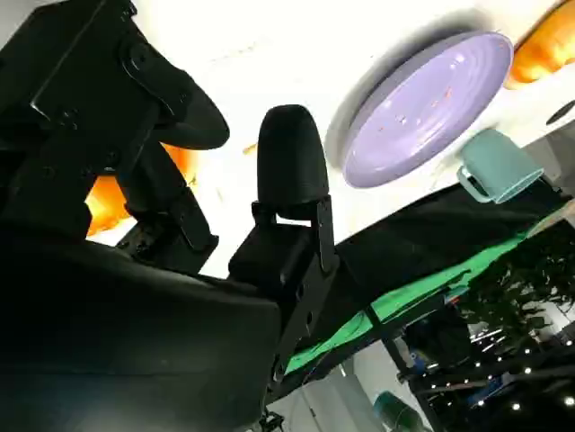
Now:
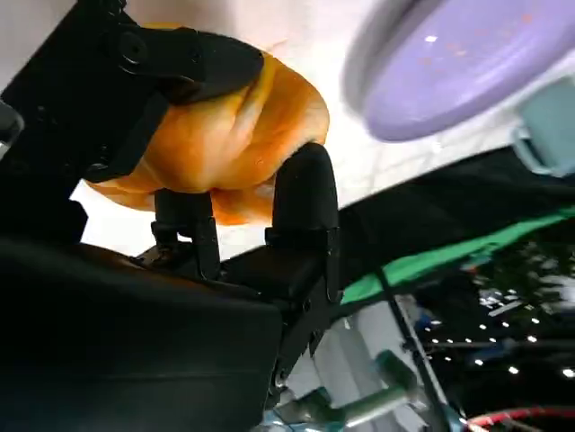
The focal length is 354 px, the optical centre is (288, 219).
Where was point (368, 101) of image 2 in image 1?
[345, 159]
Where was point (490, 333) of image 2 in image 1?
[487, 370]
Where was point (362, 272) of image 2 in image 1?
[353, 311]
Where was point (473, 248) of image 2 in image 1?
[450, 278]
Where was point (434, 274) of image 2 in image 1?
[419, 308]
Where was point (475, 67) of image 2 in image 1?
[418, 128]
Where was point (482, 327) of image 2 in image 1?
[478, 365]
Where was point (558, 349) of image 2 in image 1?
[554, 378]
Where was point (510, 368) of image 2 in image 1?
[513, 405]
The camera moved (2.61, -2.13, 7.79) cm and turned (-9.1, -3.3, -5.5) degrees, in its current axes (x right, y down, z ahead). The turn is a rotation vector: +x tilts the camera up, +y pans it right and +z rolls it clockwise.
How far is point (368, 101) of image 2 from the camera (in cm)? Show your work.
Same point in image 1: (345, 159)
Lens distortion: small
Corrected for the turn = (345, 159) rotated by (9.1, 3.3, 5.5) degrees = (377, 105)
Disparity in x = 377 − 368 = 9 px, too small to triangulate
Estimated depth ≈ 25.0 cm
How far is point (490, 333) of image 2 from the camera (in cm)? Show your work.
Same point in image 1: (487, 370)
Lens distortion: small
Corrected for the turn = (487, 370) rotated by (9.1, 3.3, 5.5) degrees = (490, 329)
Disparity in y = 329 − 333 = -4 px, too small to triangulate
Estimated depth ≈ 420.2 cm
